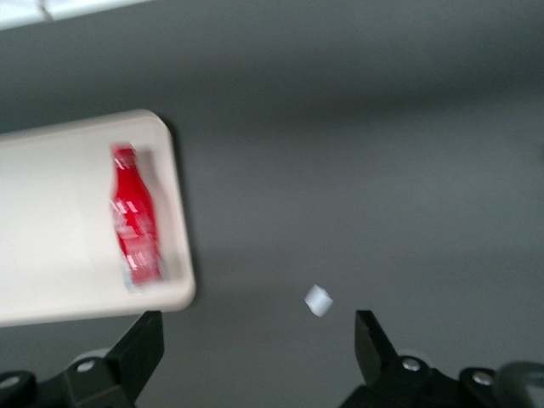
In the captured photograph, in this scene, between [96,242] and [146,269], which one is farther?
[96,242]

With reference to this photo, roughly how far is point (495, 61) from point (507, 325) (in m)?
0.332

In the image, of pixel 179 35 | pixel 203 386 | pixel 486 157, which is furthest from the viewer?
pixel 203 386

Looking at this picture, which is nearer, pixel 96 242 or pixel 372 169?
pixel 372 169

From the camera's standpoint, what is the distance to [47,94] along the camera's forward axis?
45.6cm

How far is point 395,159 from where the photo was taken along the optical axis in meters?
0.419

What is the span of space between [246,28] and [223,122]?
126 mm

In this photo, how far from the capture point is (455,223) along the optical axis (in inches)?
16.33

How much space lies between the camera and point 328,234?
43.5 cm

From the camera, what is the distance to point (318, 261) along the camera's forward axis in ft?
1.441

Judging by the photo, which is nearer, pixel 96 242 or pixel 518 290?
pixel 518 290

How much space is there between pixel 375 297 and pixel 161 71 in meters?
0.417

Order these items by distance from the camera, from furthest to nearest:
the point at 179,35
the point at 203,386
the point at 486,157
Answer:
the point at 203,386, the point at 179,35, the point at 486,157

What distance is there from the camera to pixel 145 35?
17.22 inches

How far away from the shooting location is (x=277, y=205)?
0.438 metres

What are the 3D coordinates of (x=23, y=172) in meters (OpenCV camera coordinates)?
(-0.367, -0.047, 0.471)

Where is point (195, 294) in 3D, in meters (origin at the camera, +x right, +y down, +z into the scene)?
(-0.112, 0.126, 0.458)

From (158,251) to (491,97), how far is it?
1.548 feet

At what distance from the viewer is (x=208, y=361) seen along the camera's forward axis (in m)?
0.463

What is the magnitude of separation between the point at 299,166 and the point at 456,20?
26.2cm

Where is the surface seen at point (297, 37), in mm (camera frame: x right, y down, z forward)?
(28, -215, 420)

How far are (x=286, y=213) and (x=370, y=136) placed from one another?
0.485 feet

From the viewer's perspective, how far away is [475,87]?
0.400 metres
